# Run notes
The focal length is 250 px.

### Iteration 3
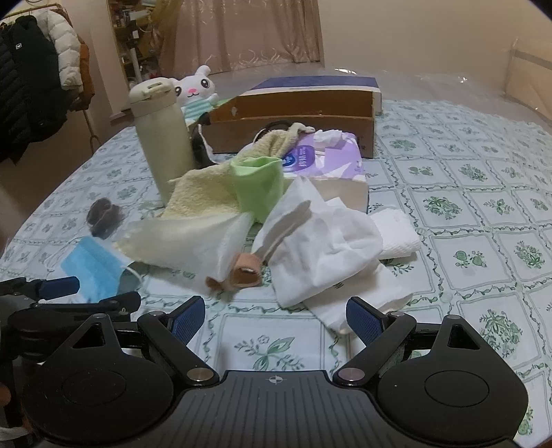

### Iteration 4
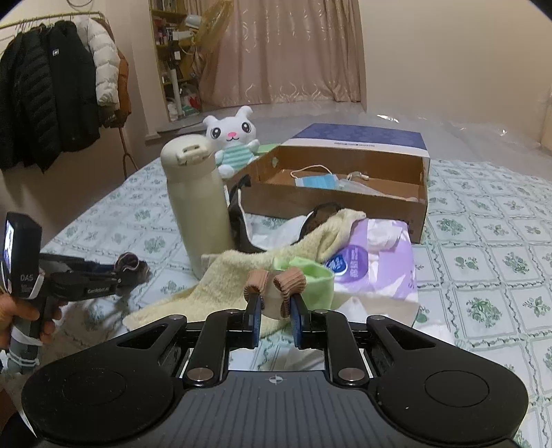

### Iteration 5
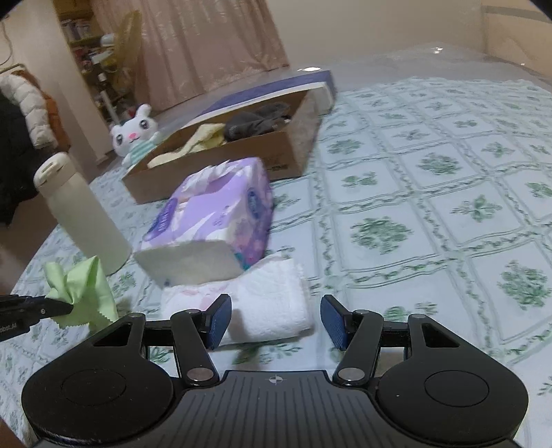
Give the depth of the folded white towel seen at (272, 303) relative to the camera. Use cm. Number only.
16.0

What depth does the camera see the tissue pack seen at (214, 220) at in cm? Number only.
19.0

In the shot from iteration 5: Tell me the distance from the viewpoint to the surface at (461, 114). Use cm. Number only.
31.1

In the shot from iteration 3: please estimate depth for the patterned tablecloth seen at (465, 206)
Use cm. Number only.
26.2

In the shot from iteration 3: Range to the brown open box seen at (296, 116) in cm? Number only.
36.4

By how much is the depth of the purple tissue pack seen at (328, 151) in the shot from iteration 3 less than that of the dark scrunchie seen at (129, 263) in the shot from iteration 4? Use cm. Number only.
6.4

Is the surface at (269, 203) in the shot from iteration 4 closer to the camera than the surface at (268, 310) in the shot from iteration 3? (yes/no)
no

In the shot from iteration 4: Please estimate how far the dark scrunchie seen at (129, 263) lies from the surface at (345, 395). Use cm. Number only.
34.8

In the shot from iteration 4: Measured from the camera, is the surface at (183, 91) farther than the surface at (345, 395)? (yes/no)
yes

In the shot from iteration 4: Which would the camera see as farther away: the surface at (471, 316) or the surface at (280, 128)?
surface at (280, 128)

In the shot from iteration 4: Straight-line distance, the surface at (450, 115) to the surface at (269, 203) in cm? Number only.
127.4

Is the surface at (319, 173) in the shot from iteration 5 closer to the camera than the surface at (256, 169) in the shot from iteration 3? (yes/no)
no

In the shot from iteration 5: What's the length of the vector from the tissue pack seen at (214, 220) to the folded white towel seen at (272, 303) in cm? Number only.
7.6

